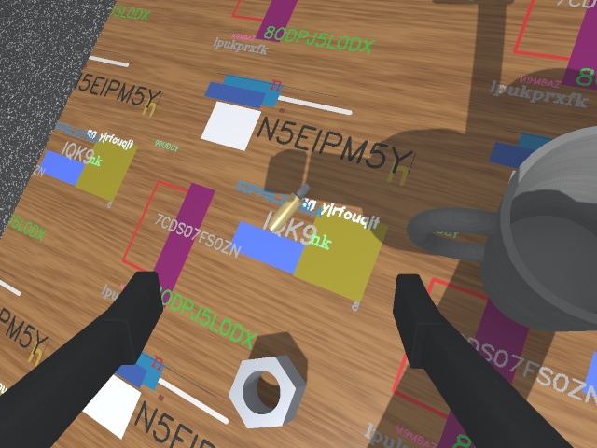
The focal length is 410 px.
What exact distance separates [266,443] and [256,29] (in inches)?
12.29

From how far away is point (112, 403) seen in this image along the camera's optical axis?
304mm

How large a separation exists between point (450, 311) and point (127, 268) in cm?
24.1

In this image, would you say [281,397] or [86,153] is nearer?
[281,397]

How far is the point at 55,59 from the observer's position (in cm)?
175.4

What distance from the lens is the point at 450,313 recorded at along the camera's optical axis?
9.56 inches

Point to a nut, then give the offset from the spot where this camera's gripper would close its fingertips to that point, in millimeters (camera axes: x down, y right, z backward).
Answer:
[250, 397], offset (80, -21, -87)

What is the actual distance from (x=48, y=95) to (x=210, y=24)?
169.0 centimetres

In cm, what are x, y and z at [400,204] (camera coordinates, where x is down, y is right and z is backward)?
(-1.2, 6.6, -26.8)

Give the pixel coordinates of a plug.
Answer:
(287, 209)

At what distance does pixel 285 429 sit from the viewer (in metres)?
0.258

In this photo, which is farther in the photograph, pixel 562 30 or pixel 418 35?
pixel 418 35

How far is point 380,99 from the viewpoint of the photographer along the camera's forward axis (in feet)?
0.957

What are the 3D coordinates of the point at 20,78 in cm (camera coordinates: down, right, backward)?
(-63.0, -120.6, -180.1)

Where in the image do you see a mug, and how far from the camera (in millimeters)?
[538,235], 234 millimeters

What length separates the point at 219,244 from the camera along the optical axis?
0.306 metres

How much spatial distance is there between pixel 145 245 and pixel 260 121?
0.134 metres

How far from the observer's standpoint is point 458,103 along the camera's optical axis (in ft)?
0.892

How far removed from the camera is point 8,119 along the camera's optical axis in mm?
1759

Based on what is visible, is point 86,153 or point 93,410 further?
point 86,153
